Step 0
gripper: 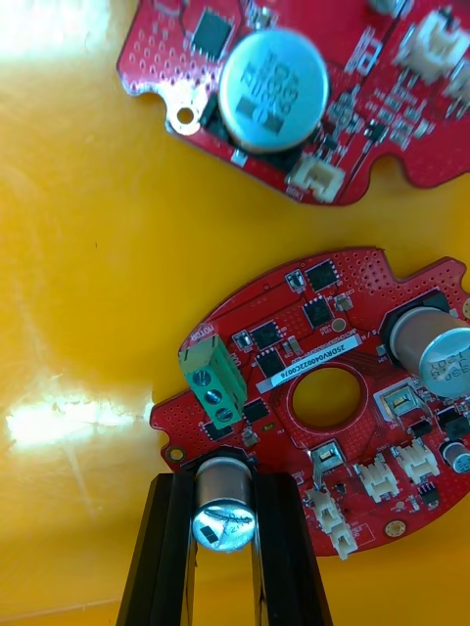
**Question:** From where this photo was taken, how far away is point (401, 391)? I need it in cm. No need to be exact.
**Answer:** About 10 cm

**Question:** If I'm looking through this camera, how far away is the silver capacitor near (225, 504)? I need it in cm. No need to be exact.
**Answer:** About 9 cm

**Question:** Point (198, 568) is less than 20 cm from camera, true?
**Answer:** Yes

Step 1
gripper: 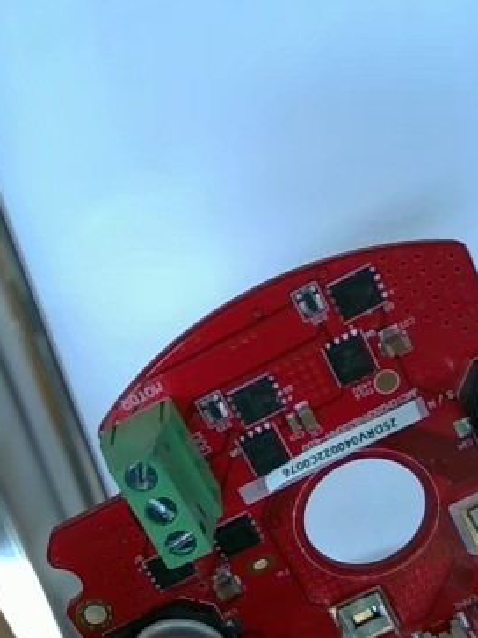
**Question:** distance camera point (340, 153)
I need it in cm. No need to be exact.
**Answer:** About 15 cm

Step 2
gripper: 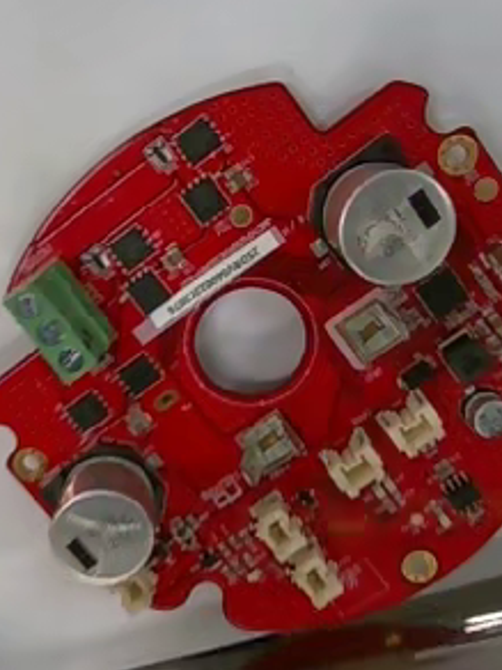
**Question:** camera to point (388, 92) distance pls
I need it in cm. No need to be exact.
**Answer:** About 14 cm

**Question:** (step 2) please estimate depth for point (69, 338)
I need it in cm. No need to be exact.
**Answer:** About 13 cm

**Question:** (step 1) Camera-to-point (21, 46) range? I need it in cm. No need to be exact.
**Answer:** About 14 cm

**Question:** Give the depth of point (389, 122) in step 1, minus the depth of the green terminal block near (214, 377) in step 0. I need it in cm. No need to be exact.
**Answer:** 7 cm

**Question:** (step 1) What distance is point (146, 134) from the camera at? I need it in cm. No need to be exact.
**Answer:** About 15 cm

